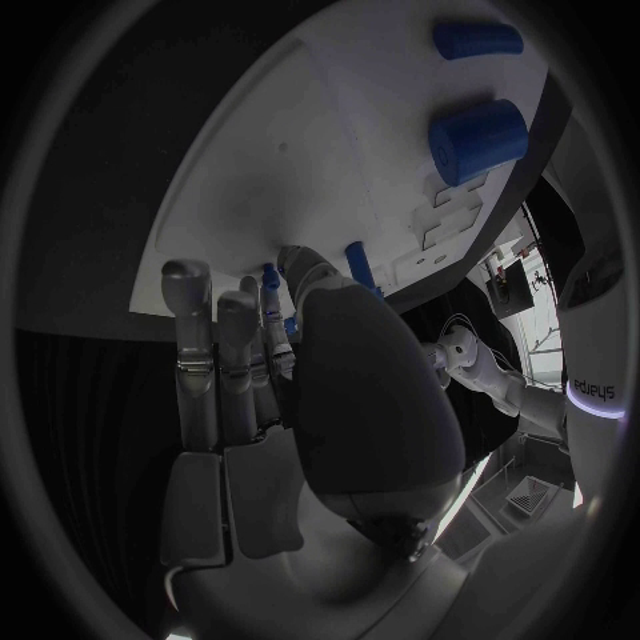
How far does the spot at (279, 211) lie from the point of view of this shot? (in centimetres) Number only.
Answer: 8.9
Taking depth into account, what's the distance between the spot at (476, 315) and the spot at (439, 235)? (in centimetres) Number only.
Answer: 148.0
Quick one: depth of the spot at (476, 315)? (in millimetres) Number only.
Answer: 1090
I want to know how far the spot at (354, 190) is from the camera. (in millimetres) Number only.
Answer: 92
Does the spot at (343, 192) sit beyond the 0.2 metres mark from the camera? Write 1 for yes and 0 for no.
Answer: 0
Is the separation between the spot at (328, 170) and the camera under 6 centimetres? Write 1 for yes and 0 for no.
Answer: 0
